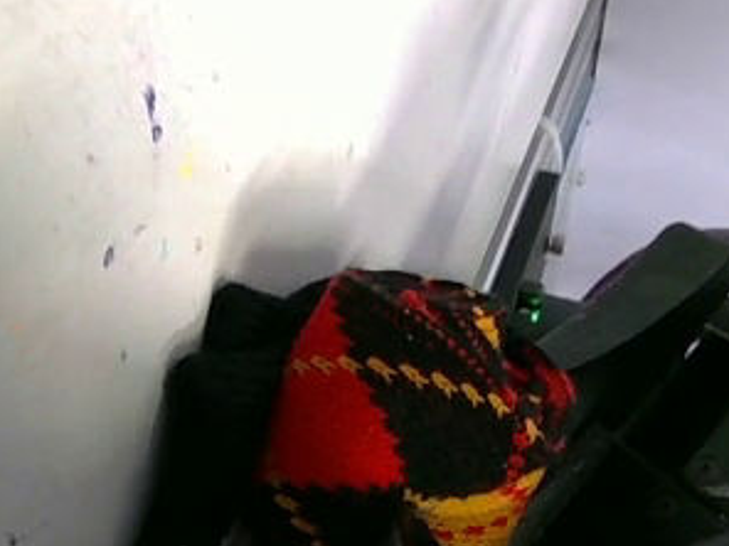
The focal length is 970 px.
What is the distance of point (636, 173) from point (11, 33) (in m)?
0.641

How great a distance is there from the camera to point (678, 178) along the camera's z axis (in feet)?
2.186

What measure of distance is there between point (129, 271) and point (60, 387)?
0.015 m

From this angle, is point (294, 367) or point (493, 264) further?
point (493, 264)

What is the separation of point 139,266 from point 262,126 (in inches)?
1.33

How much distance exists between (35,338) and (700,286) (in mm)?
172

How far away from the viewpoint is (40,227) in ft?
0.279

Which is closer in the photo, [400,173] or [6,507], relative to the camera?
[6,507]

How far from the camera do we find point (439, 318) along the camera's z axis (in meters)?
0.132

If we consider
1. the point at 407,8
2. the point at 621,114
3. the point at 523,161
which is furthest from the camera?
the point at 621,114

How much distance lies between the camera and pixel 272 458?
0.126 m

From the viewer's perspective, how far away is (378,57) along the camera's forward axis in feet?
0.595

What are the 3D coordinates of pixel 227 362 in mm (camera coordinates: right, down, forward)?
(-18, 12, 125)

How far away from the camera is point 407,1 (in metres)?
0.192

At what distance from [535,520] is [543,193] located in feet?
0.839

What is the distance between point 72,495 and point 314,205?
7.4 centimetres

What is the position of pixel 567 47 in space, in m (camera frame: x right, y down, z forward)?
(0.101, -0.110, 0.497)

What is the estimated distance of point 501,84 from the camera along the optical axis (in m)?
0.330

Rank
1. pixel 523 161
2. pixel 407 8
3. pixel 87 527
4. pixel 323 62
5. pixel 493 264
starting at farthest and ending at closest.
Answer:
pixel 523 161 → pixel 493 264 → pixel 407 8 → pixel 323 62 → pixel 87 527

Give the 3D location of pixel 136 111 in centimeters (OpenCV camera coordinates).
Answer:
(-2.2, -1.6, 9.7)

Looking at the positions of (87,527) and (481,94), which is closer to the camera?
(87,527)

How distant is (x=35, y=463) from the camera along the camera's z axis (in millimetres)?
92

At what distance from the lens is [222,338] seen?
0.129 m
